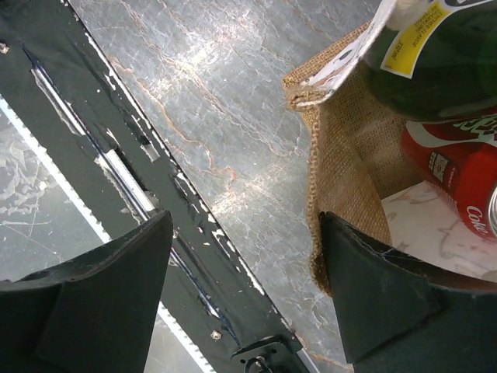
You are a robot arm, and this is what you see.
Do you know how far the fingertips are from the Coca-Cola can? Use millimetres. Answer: 111 mm
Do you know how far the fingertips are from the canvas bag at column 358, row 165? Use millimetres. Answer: 116 mm
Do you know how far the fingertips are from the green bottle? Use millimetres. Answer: 101 mm
